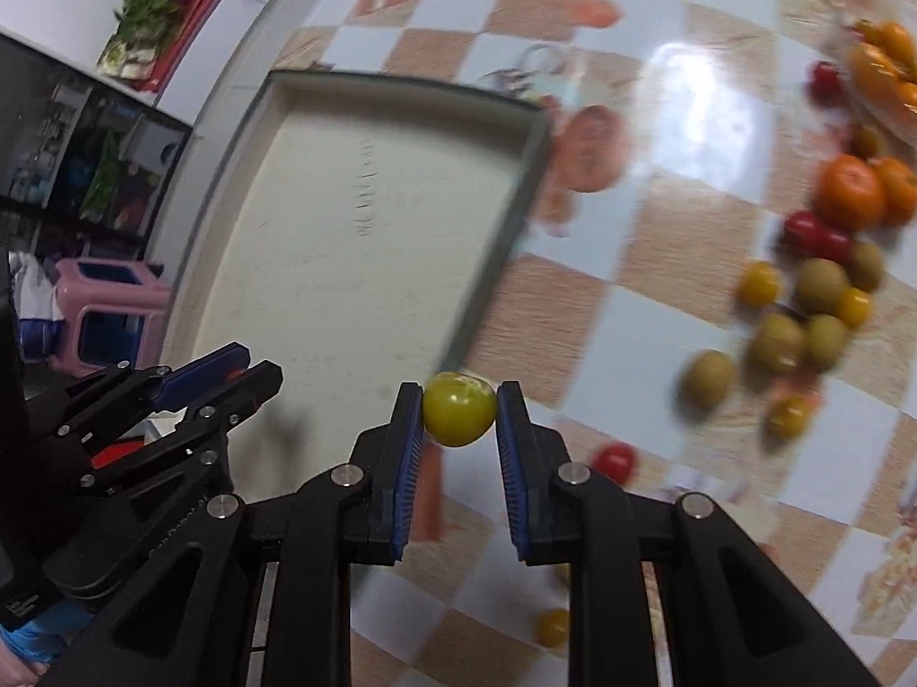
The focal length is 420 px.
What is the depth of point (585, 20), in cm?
21.1
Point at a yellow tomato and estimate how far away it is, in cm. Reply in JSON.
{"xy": [460, 407], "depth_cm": 11.1}
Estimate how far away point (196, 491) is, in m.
0.107
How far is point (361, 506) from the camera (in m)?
0.071
